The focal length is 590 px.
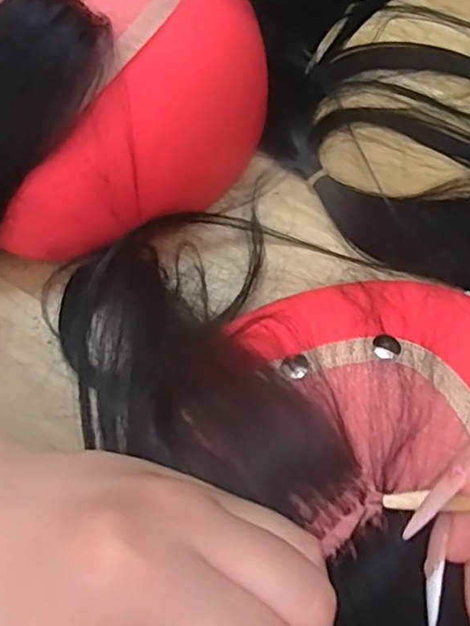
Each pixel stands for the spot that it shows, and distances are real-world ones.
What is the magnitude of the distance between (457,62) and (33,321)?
30.3cm

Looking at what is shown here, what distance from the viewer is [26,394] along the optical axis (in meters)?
0.315

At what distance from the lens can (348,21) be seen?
14.50 inches

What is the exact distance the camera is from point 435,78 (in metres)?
0.361

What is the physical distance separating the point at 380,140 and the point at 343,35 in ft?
0.267

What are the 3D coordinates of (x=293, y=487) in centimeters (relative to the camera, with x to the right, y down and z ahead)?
(1.7, 5.1, 19.8)

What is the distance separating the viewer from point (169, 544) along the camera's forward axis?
157 millimetres

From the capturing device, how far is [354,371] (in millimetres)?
206

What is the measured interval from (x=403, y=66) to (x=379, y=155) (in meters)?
0.070

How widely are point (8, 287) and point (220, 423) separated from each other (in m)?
0.173

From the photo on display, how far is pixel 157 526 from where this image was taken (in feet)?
0.524

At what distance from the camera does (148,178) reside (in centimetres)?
26.6

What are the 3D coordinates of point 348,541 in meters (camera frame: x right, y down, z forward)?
(0.032, 0.063, 0.190)

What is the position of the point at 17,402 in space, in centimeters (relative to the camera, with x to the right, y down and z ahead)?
(-11.4, 4.3, 31.4)

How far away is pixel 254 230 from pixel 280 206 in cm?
2.4

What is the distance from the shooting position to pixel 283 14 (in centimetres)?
36.2

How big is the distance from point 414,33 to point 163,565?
350mm

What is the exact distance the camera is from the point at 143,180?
0.266 metres
